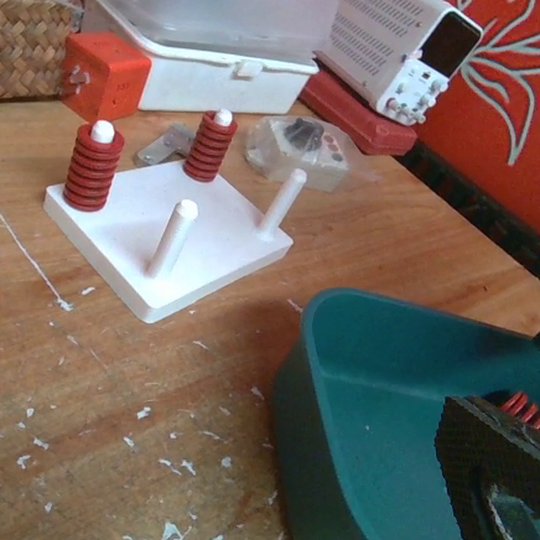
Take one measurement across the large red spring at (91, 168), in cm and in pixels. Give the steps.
True size ~ 2.8 cm
Edge pixels: (71, 163), (114, 174)
Size in the image = sqrt((114 - 71)**2 + (174 - 163)**2) = 44 px
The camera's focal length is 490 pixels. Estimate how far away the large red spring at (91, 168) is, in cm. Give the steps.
Depth = focal length * true size / size in the image = 490 * 2.8 / 44 = 31.2 cm
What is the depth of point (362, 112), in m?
0.640
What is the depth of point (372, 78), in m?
0.640
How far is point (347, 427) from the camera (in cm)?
28.9
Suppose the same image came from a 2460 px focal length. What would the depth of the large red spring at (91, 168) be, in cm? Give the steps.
Depth = focal length * true size / size in the image = 2460 * 2.8 / 44 = 156.5 cm
